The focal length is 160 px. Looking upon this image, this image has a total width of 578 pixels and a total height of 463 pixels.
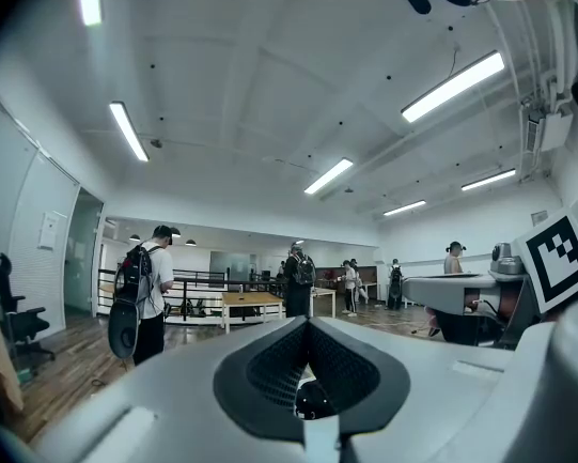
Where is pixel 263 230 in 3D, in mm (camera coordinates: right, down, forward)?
(-618, -28, 3869)

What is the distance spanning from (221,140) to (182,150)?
94.6 centimetres

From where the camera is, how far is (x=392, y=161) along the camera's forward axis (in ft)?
9.28

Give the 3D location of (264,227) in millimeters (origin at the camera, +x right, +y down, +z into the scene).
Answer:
(-596, -105, 3896)

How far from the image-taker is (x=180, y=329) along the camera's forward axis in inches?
96.07

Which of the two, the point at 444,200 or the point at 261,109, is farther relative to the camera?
the point at 444,200

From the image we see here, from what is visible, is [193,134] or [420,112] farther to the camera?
[193,134]

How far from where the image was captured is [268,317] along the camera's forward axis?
3523mm

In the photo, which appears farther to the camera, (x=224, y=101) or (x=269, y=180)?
(x=269, y=180)

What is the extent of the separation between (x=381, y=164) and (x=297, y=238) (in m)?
2.77

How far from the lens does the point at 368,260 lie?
5.63 m

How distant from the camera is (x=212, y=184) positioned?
11.810ft

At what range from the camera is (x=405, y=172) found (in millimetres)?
3013

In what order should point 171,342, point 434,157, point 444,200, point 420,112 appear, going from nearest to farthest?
point 420,112, point 171,342, point 434,157, point 444,200

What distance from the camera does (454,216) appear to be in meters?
3.25

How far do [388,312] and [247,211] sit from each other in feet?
15.31

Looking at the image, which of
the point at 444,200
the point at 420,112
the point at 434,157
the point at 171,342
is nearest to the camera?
the point at 420,112

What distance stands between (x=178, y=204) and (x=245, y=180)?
1645mm

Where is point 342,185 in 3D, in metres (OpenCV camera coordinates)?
(1.359, -1.200, 3.921)

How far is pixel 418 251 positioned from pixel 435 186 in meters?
2.08

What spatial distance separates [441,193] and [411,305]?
3599 mm

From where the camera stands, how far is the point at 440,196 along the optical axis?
3404 millimetres

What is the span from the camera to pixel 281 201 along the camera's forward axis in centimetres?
419.7
